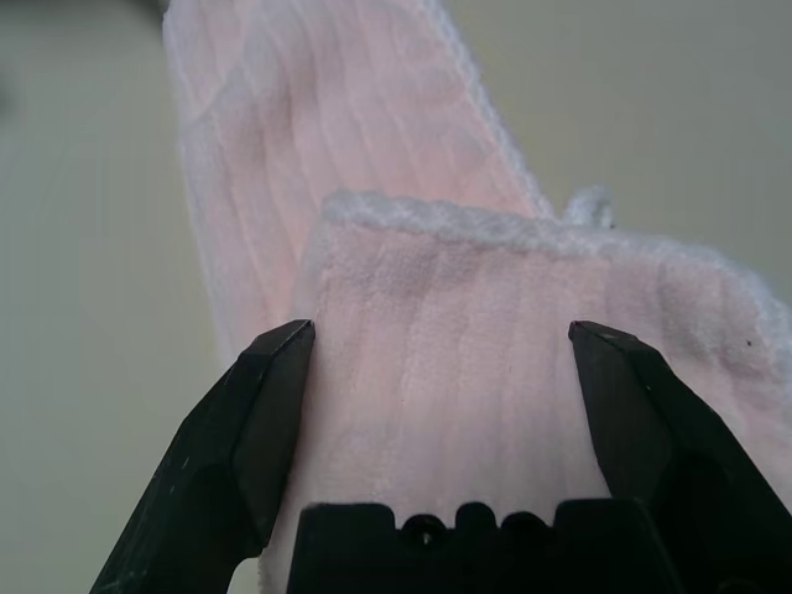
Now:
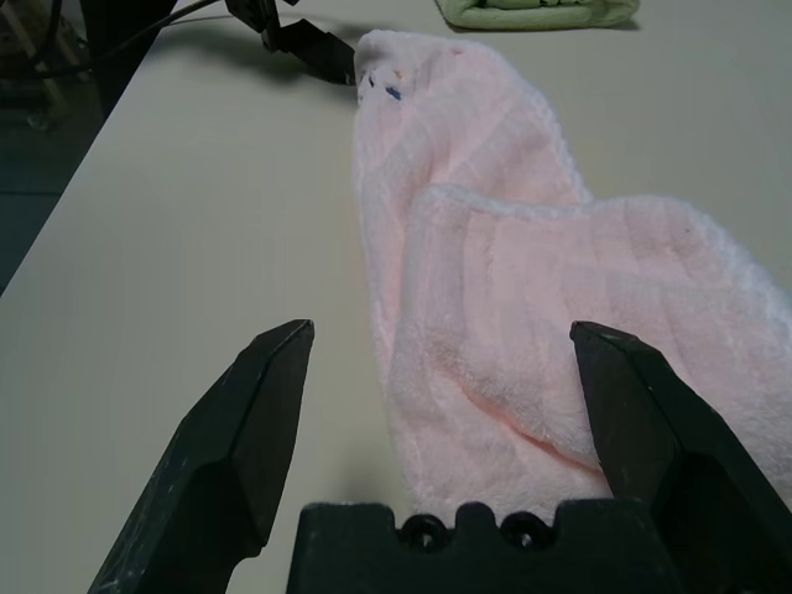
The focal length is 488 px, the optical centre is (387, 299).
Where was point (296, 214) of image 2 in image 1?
out of view
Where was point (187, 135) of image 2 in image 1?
out of view
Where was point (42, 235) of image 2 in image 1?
out of view
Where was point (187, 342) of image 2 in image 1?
out of view
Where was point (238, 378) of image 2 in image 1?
on the gripper
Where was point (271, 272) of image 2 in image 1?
out of view
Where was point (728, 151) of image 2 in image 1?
[606, 101]
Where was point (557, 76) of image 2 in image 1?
out of view
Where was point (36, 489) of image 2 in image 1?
out of view
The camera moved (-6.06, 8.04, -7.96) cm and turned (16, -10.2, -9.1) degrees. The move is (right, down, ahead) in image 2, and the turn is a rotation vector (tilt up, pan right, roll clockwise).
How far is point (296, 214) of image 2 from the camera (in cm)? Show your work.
Match in image 1: out of view, so can't triangulate
Estimated depth ≈ 23.8 cm
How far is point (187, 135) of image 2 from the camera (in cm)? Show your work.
Match in image 1: out of view, so can't triangulate
Estimated depth ≈ 28.6 cm
